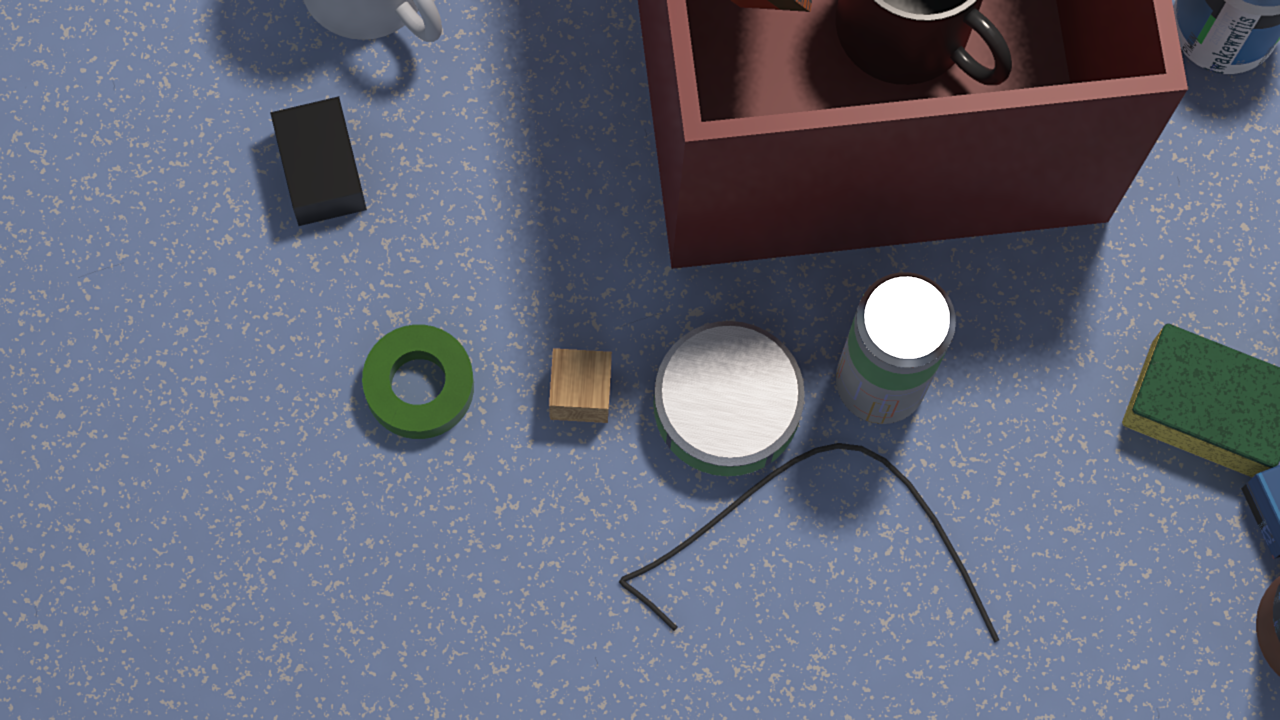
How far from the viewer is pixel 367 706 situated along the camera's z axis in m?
1.54

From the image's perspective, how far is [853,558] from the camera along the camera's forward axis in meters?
1.56

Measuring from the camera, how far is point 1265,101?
5.392 feet

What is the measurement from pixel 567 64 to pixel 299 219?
0.19m

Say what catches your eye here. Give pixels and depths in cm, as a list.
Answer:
- cube (580,385): 155.4 cm
- mug (919,39): 156.9 cm

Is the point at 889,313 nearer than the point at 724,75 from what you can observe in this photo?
Yes

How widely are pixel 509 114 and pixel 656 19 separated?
6.15 inches

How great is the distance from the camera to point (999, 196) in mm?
1547

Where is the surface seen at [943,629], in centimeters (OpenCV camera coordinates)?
(17.2, 15.3, 155.6)

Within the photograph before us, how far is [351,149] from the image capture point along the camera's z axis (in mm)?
1588

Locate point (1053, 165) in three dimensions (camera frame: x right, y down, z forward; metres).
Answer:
(0.227, -0.107, 1.504)

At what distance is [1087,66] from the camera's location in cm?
159.0

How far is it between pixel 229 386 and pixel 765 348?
31.0cm

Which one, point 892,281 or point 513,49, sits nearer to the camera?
point 892,281

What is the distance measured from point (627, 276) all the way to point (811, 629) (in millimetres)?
233

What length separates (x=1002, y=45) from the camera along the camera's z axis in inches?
61.30

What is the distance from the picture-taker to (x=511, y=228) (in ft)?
5.29
